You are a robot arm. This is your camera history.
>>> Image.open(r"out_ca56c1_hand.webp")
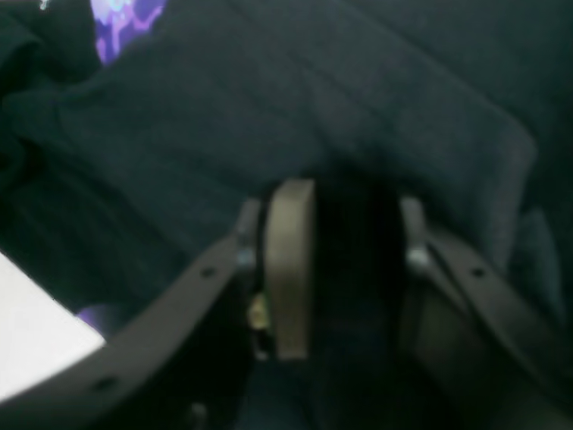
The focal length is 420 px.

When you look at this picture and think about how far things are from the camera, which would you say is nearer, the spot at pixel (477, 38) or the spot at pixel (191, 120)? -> the spot at pixel (477, 38)
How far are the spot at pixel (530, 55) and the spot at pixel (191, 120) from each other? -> 103 millimetres
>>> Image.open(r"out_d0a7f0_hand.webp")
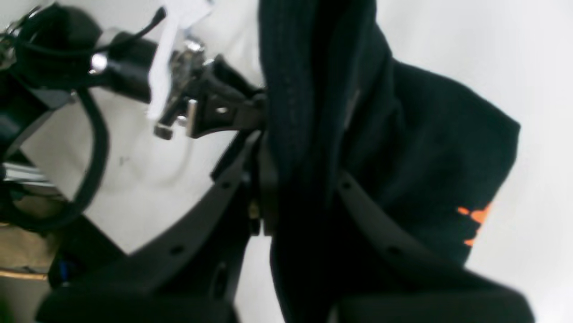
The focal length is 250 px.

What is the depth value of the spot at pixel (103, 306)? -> 38 millimetres
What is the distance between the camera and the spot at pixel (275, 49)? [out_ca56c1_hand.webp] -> 130 millimetres
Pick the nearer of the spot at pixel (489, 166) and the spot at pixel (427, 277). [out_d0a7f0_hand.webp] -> the spot at pixel (427, 277)
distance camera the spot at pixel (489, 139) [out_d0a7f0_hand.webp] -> 255 millimetres
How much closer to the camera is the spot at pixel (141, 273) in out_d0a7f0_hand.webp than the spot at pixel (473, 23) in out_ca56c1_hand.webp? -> 58 millimetres
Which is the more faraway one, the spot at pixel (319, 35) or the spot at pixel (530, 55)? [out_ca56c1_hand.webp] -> the spot at pixel (319, 35)
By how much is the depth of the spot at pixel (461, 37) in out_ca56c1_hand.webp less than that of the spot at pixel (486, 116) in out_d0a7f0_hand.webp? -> 150 millimetres
